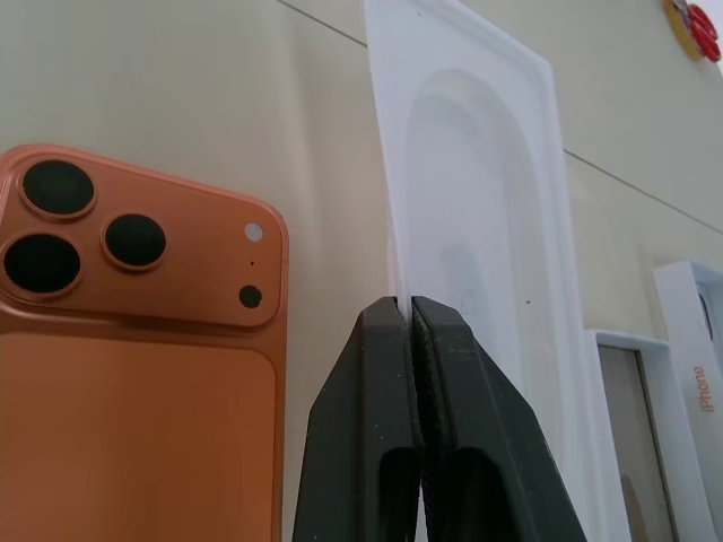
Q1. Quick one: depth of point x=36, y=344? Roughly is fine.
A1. 103 mm

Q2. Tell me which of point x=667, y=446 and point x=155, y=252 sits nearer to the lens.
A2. point x=155, y=252

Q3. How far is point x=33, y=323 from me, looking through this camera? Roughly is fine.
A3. 104 mm

